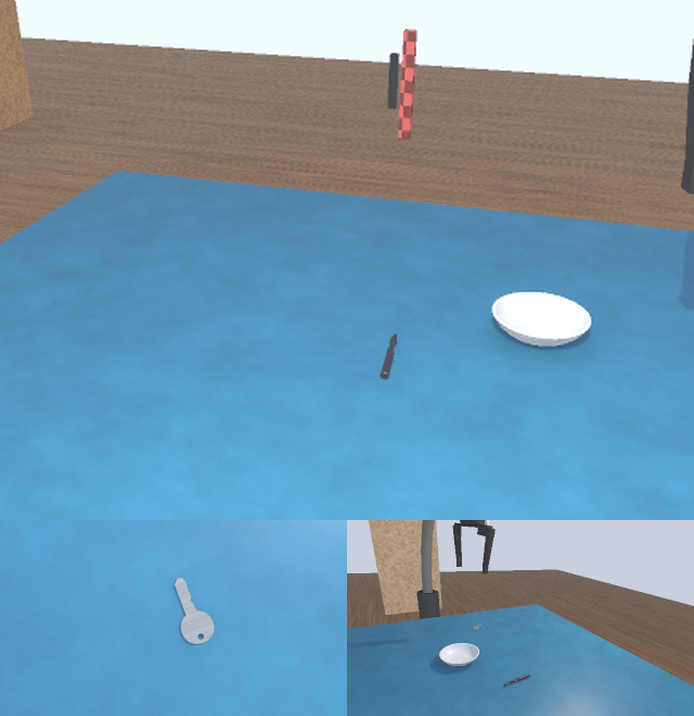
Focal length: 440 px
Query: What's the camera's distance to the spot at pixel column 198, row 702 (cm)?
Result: 28.7
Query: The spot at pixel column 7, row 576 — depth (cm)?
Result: 28.2
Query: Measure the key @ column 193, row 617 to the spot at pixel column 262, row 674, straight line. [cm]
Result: 5.8
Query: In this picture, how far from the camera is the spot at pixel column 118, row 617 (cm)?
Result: 28.3
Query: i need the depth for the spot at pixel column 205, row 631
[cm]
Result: 27.8
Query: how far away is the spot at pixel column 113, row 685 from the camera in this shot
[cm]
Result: 28.8
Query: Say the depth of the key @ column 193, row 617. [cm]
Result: 27.8
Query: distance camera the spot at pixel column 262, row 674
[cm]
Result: 28.3
